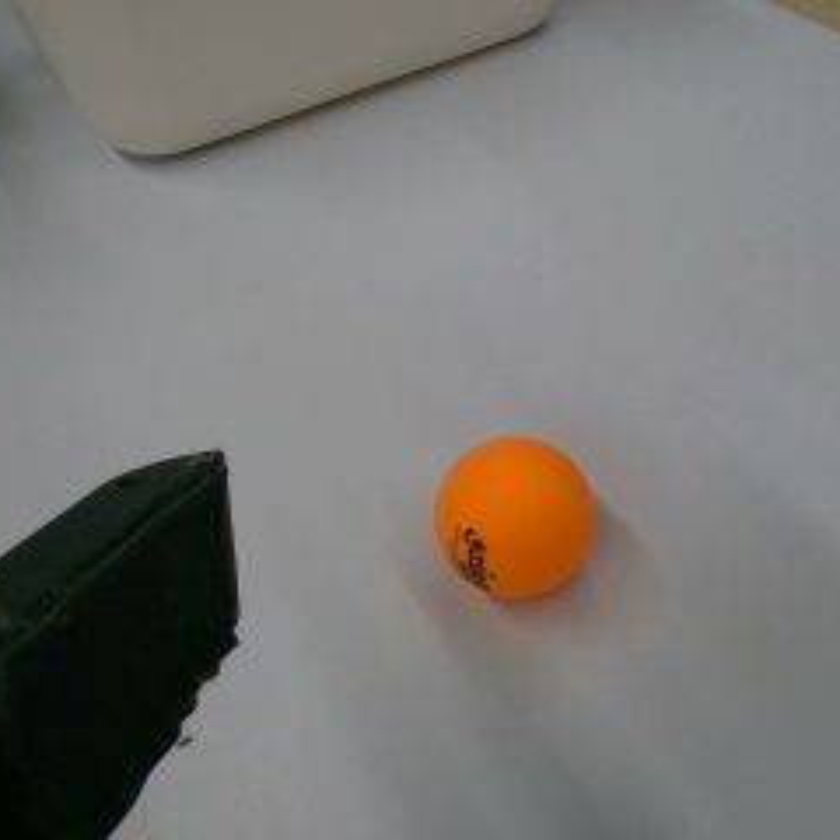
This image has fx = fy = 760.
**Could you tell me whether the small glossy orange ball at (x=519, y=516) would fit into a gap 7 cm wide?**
yes

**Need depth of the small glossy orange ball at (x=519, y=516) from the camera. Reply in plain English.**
The small glossy orange ball at (x=519, y=516) is at a depth of 0.177 m.

